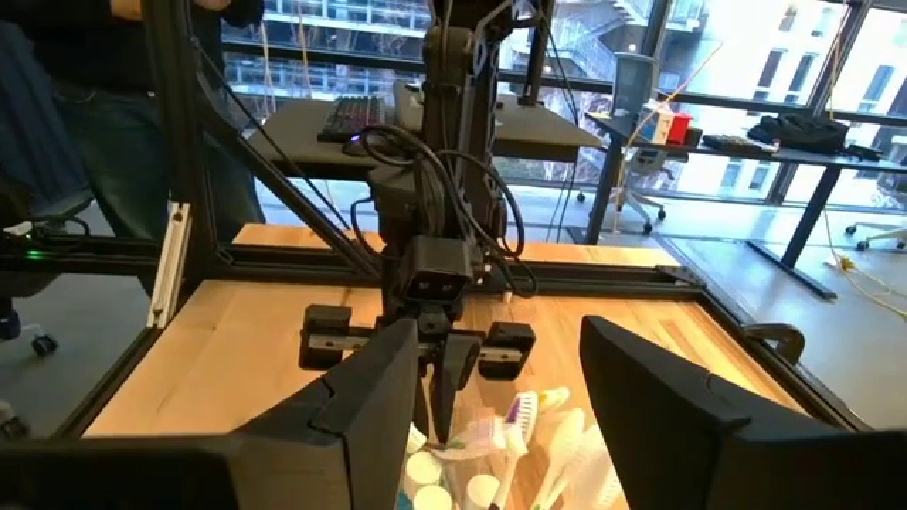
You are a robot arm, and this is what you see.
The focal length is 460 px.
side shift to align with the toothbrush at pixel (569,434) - 4 centimetres to the right.
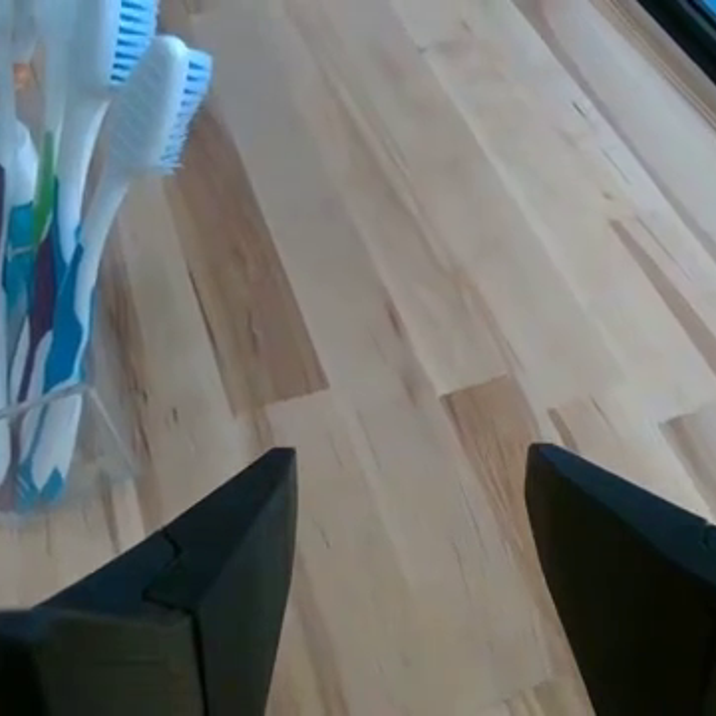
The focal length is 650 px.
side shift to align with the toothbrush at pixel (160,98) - 5 centimetres to the left.
